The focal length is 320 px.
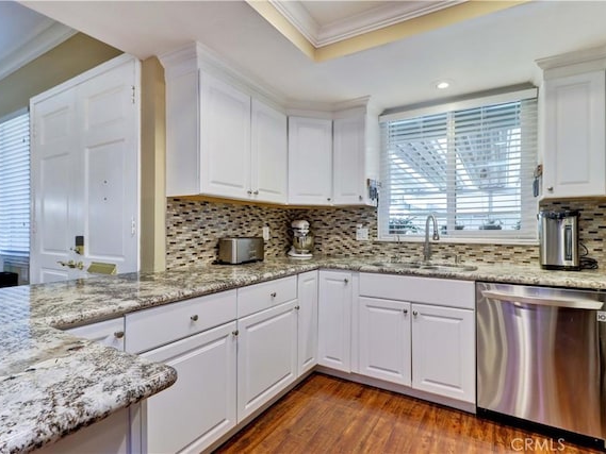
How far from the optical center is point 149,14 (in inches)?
63.7

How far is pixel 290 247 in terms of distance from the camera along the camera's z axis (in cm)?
332

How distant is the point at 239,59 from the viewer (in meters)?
2.04

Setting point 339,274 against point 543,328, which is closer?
point 543,328

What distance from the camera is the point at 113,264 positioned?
2.18m

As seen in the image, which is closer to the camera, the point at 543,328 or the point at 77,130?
the point at 543,328

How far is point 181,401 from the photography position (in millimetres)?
1456

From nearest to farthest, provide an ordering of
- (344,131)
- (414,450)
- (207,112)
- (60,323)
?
(60,323)
(414,450)
(207,112)
(344,131)

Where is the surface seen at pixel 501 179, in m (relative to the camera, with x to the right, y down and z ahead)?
(1.56, -0.38, 2.52)

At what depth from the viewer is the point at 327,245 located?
3177 mm

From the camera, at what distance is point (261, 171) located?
8.03ft

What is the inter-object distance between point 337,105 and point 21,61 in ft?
10.0

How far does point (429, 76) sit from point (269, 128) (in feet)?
3.98

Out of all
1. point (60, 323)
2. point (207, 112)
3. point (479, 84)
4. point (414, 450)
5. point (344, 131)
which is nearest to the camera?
point (60, 323)

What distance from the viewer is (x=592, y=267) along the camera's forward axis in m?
2.07

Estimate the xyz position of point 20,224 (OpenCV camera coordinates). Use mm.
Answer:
(-2640, -21, 3091)

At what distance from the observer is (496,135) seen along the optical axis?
253 centimetres

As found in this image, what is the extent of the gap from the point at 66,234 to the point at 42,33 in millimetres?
1838

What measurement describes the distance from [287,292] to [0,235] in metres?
3.18

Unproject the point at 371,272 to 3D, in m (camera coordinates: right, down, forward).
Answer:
(0.49, 0.33, 2.30)

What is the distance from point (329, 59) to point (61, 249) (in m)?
2.45

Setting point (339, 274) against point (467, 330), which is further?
point (339, 274)

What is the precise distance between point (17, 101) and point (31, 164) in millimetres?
847
